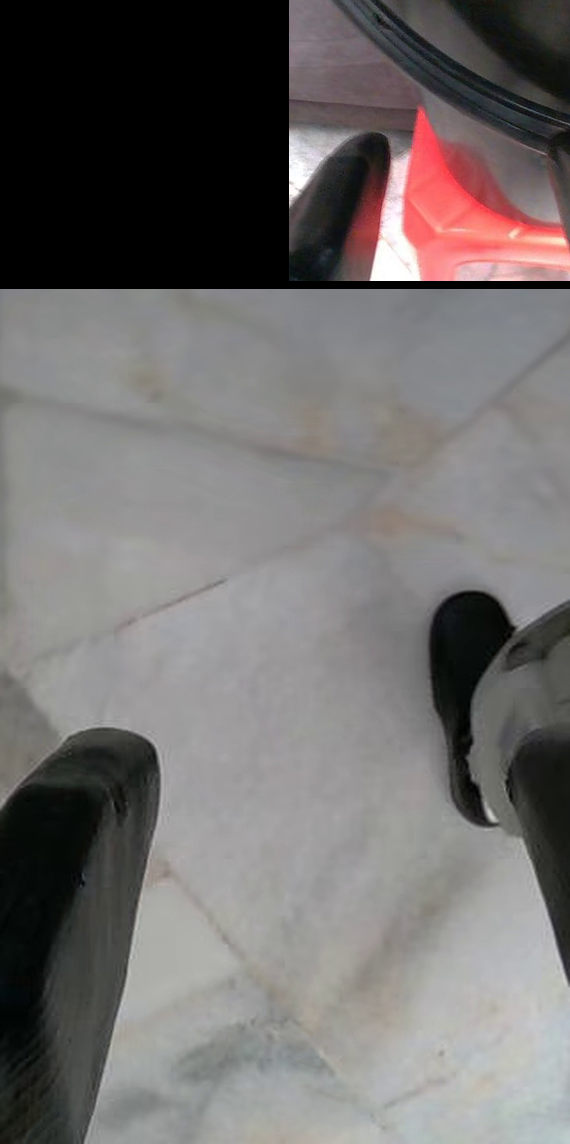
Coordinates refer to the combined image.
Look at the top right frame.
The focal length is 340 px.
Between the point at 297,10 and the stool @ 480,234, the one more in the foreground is the stool @ 480,234.
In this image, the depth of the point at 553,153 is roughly 96 millimeters.
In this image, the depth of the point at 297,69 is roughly 613 millimeters.
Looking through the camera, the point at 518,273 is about 678 millimeters away.
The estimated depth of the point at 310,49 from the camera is 580 millimeters.
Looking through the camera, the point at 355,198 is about 67 millimeters away.
